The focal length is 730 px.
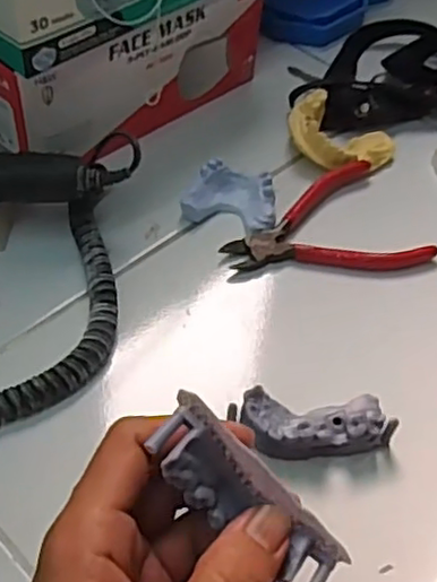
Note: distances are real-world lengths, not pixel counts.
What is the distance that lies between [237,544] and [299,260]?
0.220 meters

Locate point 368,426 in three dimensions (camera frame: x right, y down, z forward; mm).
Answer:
(71, 65, 349)

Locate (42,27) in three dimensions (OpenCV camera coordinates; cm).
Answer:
(-9.1, -13.6, 37.7)

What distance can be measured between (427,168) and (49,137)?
0.822 feet

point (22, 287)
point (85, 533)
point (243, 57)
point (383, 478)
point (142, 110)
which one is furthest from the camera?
point (243, 57)

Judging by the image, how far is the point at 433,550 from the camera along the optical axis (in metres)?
0.330

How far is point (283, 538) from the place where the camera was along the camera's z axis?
0.258 meters

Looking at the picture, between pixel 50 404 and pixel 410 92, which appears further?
pixel 410 92

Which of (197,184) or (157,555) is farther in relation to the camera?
(197,184)

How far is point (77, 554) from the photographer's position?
0.243 m

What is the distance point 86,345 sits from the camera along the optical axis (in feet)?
1.230

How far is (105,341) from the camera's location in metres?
0.380

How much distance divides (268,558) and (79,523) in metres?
0.066

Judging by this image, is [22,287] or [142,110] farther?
[142,110]

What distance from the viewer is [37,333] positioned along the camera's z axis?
0.394 meters

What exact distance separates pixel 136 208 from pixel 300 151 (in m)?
0.115

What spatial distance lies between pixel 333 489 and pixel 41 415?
148 mm

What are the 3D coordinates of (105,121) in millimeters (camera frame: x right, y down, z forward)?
(-71, -106, 458)

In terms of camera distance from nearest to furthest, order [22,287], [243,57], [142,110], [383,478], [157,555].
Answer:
[157,555] < [383,478] < [22,287] < [142,110] < [243,57]

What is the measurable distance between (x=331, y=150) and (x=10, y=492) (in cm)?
28.7

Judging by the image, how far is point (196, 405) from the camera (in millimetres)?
259

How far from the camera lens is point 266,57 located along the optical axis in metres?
0.576

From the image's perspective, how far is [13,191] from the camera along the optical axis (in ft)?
1.356
